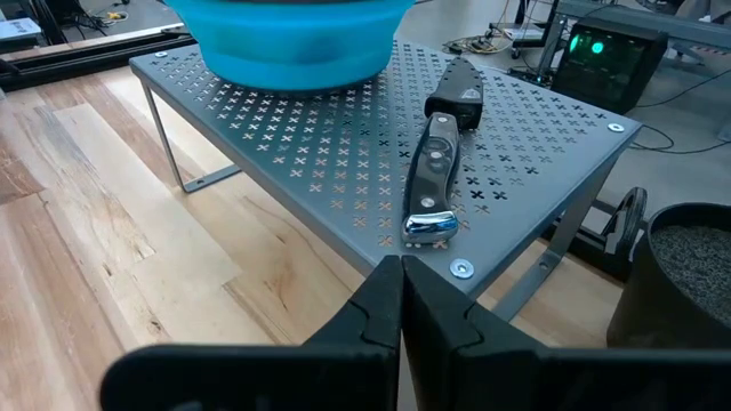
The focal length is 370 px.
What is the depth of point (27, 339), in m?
0.259
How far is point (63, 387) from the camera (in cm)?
23.6
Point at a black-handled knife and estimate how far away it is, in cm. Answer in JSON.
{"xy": [452, 107], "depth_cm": 22.2}
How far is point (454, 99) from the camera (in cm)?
22.4
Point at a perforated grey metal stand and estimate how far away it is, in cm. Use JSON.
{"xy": [323, 146], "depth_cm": 21.1}
